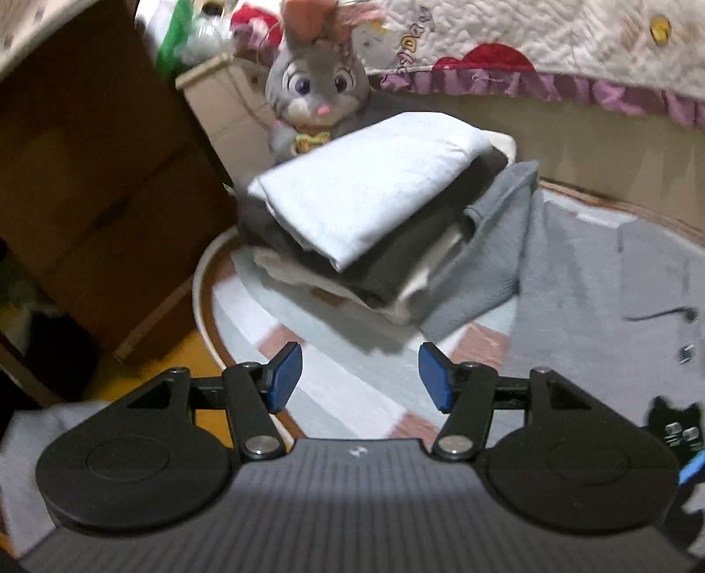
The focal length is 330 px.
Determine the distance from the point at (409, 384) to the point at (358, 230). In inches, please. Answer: 7.2 in.
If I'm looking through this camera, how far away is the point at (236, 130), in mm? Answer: 703 mm.
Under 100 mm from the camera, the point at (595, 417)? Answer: Yes.
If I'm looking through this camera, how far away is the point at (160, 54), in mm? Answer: 483 mm.
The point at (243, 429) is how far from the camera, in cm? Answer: 6.5 cm.
